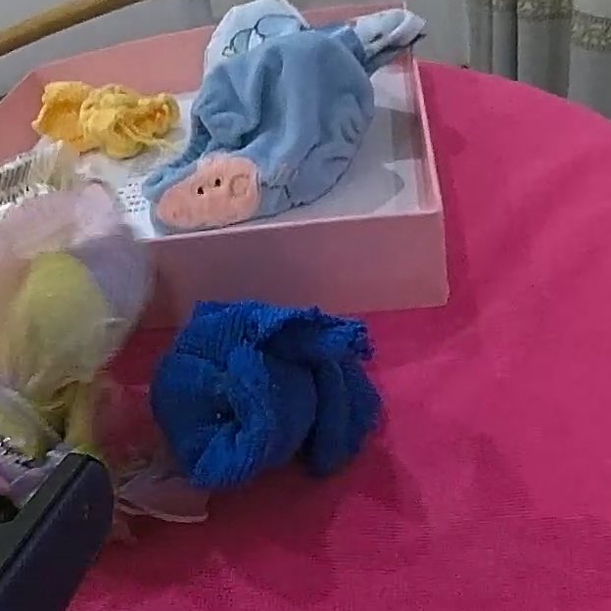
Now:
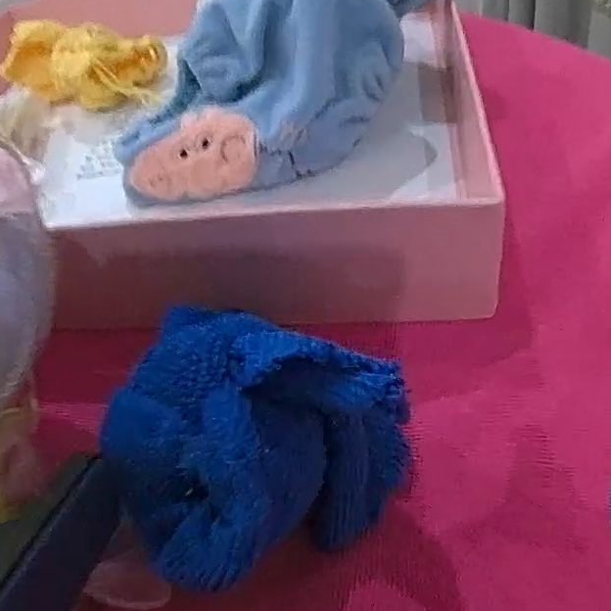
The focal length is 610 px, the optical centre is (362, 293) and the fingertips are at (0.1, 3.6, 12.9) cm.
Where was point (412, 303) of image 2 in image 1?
[381, 295]
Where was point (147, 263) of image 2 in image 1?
[172, 274]
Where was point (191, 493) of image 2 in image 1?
[220, 416]
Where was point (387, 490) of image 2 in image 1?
[364, 430]
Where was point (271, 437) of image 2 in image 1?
[277, 378]
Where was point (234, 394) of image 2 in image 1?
[250, 348]
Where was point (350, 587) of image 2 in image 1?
[337, 502]
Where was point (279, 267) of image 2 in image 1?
[277, 273]
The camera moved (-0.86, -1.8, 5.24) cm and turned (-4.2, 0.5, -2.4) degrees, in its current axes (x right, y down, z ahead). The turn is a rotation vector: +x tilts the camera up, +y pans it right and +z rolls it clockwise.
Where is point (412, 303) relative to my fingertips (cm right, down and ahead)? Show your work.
Same point in image 1: (381, 295)
Lens distortion: small
Without the rotation = (381, 295) rotated by (4.2, -0.5, 2.4) degrees = (377, 251)
Disparity in y = 251 - 303 = -52 px
Pixels from centre = 251 - 293 = -42 px
Depth = (focal length · move down - pixels from centre · move ahead) / disparity = (610 · (-1.8) - (-42) · 5.24) / (-52) = (-1098 - (-220.08)) / (-52) = -877.92 / (-52) = 16.9 cm
Right of the camera = (x - centre x) · depth / focal length = (412 - 362) · 16.9 / 610 = 1.4 cm
Down from the camera = (y - centre y) · depth / focal length = (303 - 293) · 16.9 / 610 = 0.3 cm
From the fingertips = (right, down, depth) - fingertips = (1.4, 0.3, 16.9) - (0.1, 3.6, 12.9) = (1.3, -3.3, 4.0) cm
Is that point where the fingertips would close? no
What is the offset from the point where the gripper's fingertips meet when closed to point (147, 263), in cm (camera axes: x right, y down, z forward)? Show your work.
Same point in image 1: (172, 274)
Lens distortion: small
Without the rotation = (172, 274) rotated by (4.2, -0.5, 2.4) degrees = (167, 221)
Disparity in y = 221 - 263 = -42 px
Pixels from centre = 221 - 293 = -72 px
Depth = (focal length · move down - pixels from centre · move ahead) / disparity = (610 · (-1.8) - (-72) · 5.24) / (-42) = (-1098 - (-377.28)) / (-42) = -720.72 / (-42) = 17.2 cm
Right of the camera ≈ -6.4 cm
Down from the camera ≈ -0.9 cm
From the fingertips = (right, down, depth) - fingertips = (-6.4, -0.9, 17.2) - (0.1, 3.6, 12.9) = (-6.5, -4.5, 4.3) cm
Is that point where the fingertips would close? no
